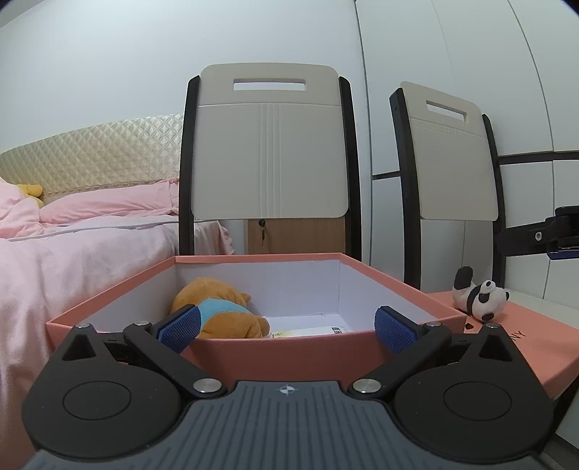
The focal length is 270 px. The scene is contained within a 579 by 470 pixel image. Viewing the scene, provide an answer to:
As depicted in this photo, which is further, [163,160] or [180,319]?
[163,160]

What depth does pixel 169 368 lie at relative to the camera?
66 millimetres

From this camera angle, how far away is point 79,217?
0.71 metres

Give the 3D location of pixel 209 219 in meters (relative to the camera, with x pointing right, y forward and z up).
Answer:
(-0.139, 0.474, 0.042)

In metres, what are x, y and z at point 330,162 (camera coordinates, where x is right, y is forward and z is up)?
(0.083, 0.494, 0.151)

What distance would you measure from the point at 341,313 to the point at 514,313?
12.42 inches

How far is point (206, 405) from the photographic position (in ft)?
0.17

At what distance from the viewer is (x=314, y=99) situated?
0.49m

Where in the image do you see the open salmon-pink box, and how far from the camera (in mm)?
[274, 353], 137 mm

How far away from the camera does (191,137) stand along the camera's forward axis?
0.47 metres

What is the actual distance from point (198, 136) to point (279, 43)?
1206 millimetres

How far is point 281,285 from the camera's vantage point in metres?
0.47

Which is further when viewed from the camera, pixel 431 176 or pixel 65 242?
pixel 431 176

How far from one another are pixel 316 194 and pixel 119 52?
1.59 m

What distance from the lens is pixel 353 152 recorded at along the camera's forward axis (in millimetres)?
494

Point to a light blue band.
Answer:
(216, 307)

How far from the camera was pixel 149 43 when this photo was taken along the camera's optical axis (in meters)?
1.11

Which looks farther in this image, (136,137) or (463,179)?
(136,137)

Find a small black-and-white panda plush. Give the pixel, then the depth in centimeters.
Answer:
[479,295], 31.4 centimeters

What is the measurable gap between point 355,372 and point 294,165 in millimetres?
409
